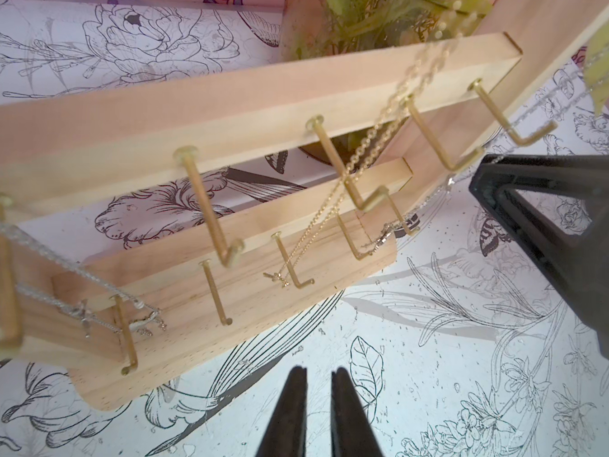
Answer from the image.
### I need the offset from my fingertips to the hook at [187, 152] along my own left/right, up/down and forward/back axes.
(A) left 4 cm; up 6 cm; forward 2 cm
(B) right 4 cm; up 6 cm; forward 2 cm
(C) right 4 cm; down 6 cm; forward 2 cm
(D) left 4 cm; down 6 cm; forward 2 cm
(A)

